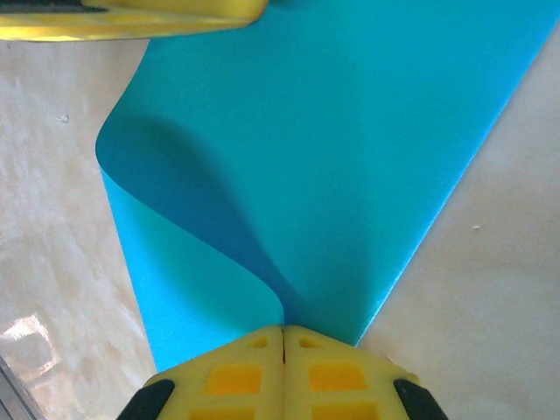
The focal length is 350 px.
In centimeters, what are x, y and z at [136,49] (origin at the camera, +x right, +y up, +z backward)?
(-4.7, 5.4, -11.2)

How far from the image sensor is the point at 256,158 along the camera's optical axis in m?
0.088

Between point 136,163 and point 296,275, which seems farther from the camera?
point 136,163

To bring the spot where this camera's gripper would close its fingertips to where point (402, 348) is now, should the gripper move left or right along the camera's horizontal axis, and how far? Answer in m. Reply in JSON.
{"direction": "right", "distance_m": 0.027}

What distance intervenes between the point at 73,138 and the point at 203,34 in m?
0.085

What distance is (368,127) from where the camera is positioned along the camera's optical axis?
0.073 m

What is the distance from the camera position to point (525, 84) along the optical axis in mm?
59

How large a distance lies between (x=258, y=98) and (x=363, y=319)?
5.9 cm

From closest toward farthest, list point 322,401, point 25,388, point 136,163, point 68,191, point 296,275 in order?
point 322,401, point 296,275, point 136,163, point 68,191, point 25,388

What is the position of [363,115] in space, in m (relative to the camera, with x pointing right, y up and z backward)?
(0.018, 0.021, -0.073)

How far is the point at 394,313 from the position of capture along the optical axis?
3.07 inches

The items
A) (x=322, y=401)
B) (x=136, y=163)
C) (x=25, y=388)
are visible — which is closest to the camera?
(x=322, y=401)

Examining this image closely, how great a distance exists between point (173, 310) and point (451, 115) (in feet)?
0.313

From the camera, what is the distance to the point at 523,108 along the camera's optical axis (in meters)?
0.060

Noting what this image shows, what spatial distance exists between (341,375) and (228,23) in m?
0.075

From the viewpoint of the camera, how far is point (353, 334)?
3.22 inches

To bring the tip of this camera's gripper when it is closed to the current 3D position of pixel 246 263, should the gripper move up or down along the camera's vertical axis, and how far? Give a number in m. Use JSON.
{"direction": "up", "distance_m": 0.022}

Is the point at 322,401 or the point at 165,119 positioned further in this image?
the point at 165,119

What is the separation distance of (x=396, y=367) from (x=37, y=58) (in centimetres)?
18.2

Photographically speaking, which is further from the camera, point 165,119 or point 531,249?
point 165,119

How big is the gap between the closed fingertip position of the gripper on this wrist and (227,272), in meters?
0.025

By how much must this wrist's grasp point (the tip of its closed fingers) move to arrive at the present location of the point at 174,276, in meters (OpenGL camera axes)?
(-0.034, 0.016, -0.015)

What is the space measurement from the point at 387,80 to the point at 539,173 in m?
0.033

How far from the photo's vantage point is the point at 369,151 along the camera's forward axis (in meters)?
0.074

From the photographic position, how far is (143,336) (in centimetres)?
13.4

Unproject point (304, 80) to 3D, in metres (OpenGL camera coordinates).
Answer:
(0.005, 0.031, -0.079)

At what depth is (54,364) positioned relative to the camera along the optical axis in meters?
0.184
